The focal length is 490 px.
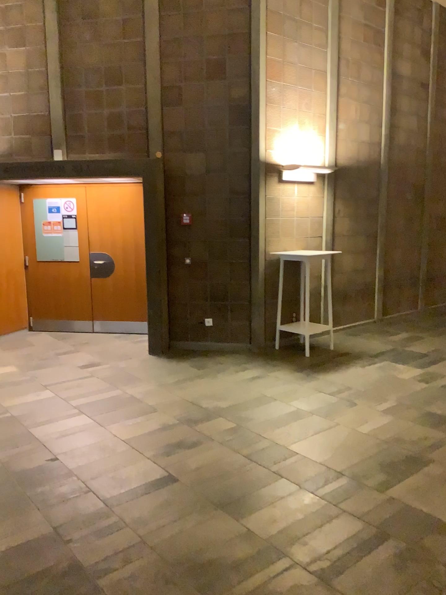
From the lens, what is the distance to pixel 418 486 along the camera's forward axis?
2.86 m

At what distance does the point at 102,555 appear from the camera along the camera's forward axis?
2279mm

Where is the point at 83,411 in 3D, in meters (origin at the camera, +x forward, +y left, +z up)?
(4.00, 1.12, -0.98)

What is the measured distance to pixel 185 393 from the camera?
444 cm

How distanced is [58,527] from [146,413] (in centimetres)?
149

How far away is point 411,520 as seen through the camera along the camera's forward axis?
2531 mm

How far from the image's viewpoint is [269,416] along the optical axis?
3.90 metres

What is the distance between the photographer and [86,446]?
3377 mm

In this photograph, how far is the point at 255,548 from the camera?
232 centimetres

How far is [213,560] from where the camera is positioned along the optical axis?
88.4 inches

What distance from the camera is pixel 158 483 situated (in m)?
2.91

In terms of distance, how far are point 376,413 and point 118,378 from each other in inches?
95.4

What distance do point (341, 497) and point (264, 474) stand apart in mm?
484

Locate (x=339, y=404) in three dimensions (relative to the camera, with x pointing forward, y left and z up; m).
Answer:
(4.13, -0.98, -0.95)

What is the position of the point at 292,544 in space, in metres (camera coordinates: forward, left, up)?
(2.35, -0.34, -1.20)
